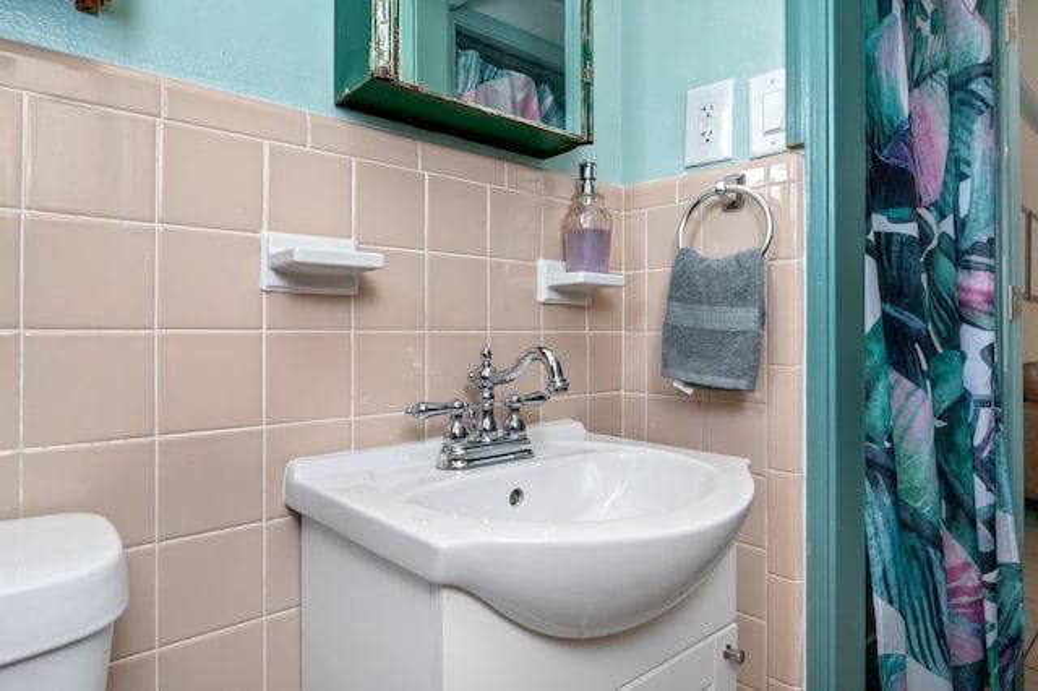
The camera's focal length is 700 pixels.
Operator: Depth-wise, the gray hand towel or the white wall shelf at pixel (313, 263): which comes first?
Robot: The white wall shelf is closer to the camera.
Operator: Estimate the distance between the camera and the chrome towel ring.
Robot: It's 940 millimetres away.
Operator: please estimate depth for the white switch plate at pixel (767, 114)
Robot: It's about 925 millimetres away.
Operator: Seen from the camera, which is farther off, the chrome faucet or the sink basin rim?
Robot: the chrome faucet
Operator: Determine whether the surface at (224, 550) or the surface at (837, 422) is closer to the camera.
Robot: The nearer one is the surface at (224, 550).
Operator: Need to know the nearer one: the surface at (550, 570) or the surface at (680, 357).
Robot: The closer one is the surface at (550, 570).
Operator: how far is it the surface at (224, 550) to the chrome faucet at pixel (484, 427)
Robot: My estimate is 316 millimetres.
